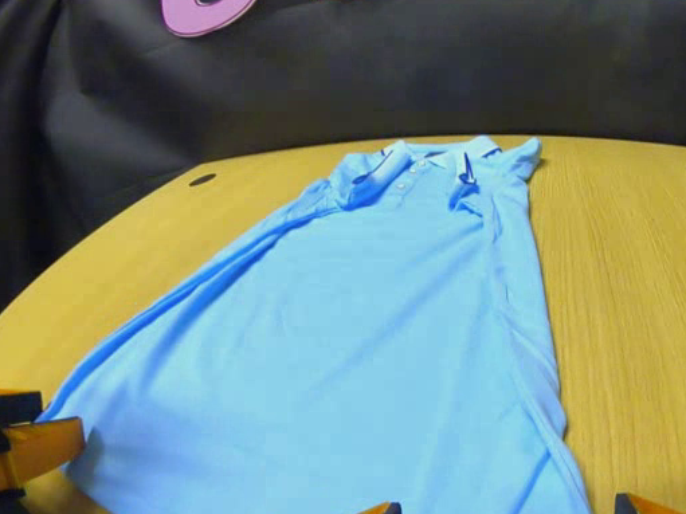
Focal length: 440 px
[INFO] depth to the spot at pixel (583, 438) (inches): 6.5
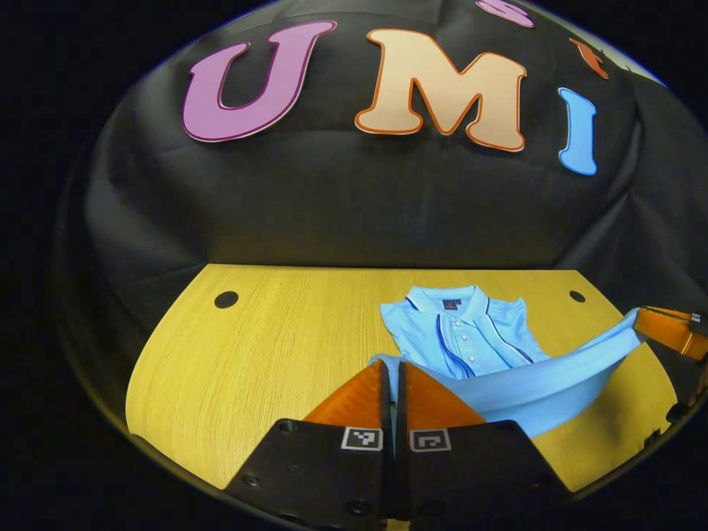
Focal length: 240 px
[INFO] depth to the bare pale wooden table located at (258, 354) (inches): 12.2
